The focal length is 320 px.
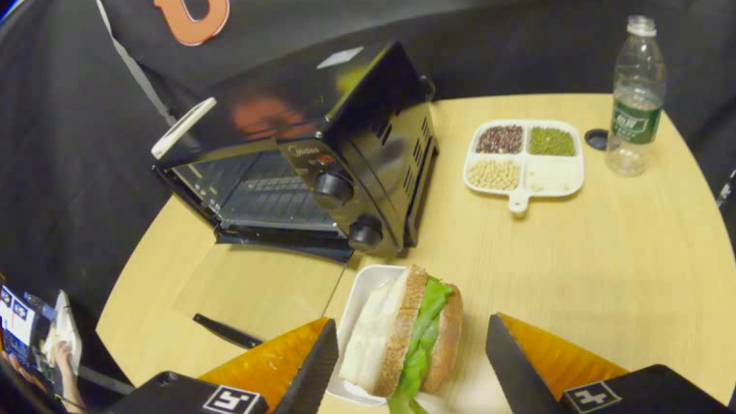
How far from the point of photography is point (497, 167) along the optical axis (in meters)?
0.362

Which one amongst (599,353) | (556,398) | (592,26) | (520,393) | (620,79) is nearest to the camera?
(556,398)

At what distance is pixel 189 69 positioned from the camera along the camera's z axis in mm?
791

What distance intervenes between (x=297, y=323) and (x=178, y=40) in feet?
3.158

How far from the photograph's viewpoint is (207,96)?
2.833ft

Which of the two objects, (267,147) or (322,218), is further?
(322,218)

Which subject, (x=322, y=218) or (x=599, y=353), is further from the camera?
(x=322, y=218)

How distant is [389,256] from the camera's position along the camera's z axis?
1.157 feet

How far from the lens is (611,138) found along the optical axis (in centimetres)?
27.4

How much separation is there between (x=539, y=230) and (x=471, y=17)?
1.551 feet

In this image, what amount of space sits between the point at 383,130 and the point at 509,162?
0.578ft

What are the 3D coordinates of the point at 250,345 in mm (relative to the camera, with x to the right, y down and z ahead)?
(-134, 172, 292)

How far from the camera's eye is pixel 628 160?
262mm

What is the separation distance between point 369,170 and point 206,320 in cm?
31.1

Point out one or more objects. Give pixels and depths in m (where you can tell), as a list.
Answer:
- plastic bottle (634, 98): 0.207 m
- sandwich (407, 330): 0.174 m
- small white plate (362, 290)
- oven (325, 147): 0.230 m

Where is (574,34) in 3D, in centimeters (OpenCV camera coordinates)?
(37.8, -37.6, 40.0)

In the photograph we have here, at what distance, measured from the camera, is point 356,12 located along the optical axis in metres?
0.534

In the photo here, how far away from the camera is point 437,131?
0.495 m
